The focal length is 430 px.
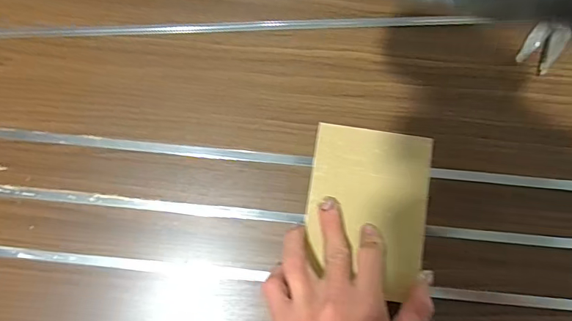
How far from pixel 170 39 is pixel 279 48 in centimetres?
10.2

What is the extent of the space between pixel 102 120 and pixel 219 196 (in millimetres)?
125

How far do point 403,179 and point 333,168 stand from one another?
6.0cm

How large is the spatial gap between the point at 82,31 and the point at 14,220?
0.179m

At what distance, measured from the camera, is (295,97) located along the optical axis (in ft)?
1.275

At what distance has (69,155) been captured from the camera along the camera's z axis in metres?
0.374

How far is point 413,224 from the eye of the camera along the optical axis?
1.165 ft

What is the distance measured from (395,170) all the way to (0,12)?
0.396 meters

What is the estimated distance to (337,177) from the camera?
0.368 metres

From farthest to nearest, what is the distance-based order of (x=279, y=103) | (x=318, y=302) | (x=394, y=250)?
(x=279, y=103)
(x=394, y=250)
(x=318, y=302)

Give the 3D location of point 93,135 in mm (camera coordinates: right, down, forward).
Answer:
(-170, -22, 380)

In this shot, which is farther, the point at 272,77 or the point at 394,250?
the point at 272,77

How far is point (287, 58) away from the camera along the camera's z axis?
39.3cm

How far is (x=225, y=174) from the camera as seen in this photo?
1.242 feet

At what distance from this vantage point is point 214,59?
39.4 cm

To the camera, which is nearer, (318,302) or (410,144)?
(318,302)

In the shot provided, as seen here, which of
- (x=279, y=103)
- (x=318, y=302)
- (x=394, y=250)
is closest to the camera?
(x=318, y=302)

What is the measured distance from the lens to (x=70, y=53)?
386 mm

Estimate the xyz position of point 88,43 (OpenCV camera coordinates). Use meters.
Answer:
(-0.178, -0.105, 0.389)

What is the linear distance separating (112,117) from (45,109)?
6.1 cm

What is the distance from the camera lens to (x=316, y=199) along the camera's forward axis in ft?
1.180

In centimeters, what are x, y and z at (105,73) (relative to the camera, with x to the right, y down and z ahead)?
(-16.1, -7.8, 38.5)
